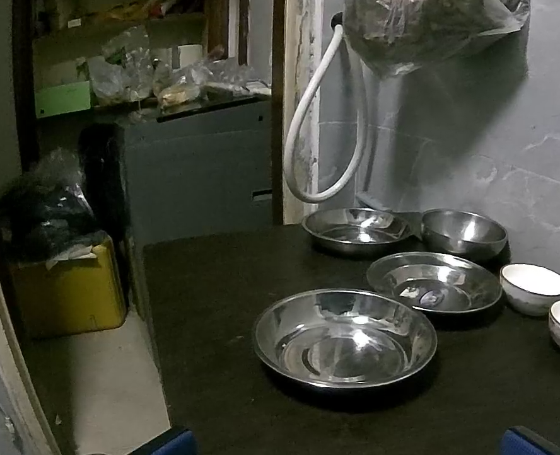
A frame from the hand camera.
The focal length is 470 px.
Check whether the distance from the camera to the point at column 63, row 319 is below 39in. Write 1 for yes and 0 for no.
0
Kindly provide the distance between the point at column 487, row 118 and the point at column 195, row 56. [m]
Just about 1.726m.
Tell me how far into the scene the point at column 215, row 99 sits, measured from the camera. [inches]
I'd say 55.7in.
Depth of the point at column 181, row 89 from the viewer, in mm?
1470mm.
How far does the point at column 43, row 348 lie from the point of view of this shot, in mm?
Close to 1768mm.
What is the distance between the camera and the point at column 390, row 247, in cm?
It's about 64.2cm away.
